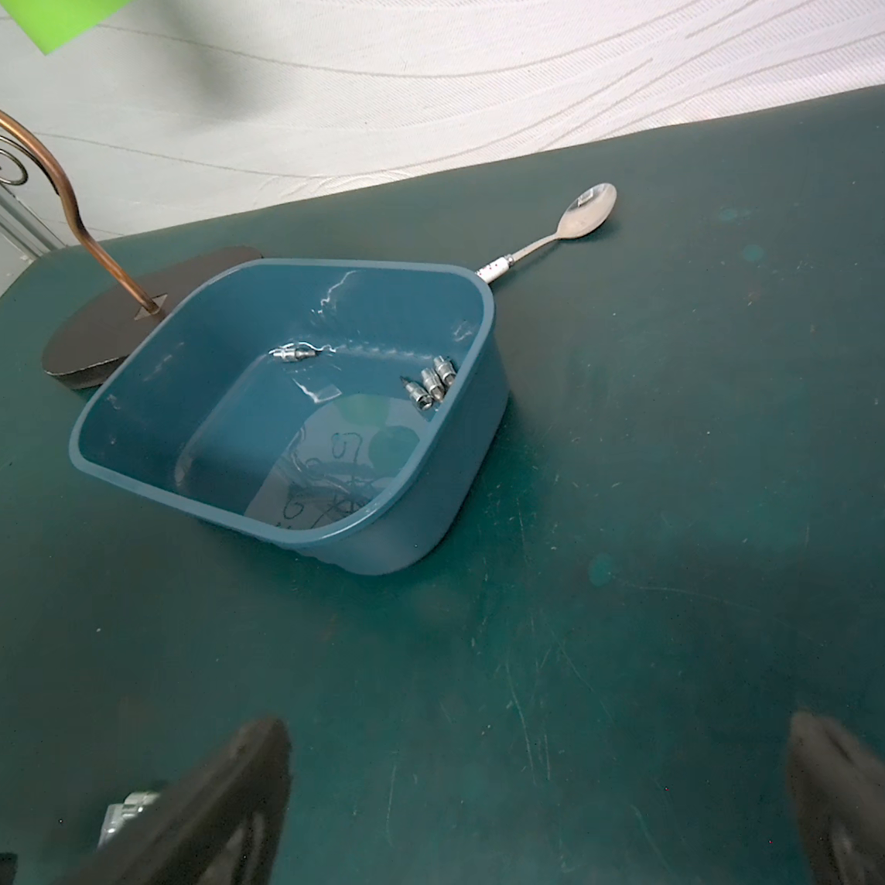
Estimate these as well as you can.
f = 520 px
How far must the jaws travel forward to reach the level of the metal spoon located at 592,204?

37.2 centimeters.

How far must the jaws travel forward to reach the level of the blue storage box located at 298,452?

24.2 centimeters.

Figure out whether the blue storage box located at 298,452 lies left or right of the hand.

Left.

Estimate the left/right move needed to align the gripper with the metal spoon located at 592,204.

Right by 5.1 centimeters.

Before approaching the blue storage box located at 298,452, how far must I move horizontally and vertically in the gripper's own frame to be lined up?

Left by 14.8 centimeters, down by 6.2 centimeters.

